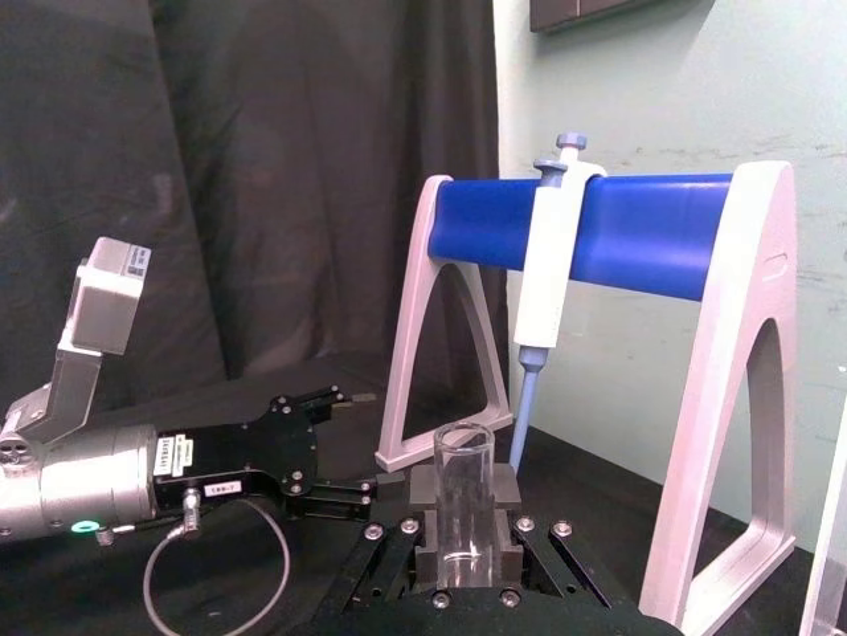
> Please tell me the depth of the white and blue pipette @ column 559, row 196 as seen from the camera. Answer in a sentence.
From the viewpoint of this photo, the white and blue pipette @ column 559, row 196 is 12.8 in away.
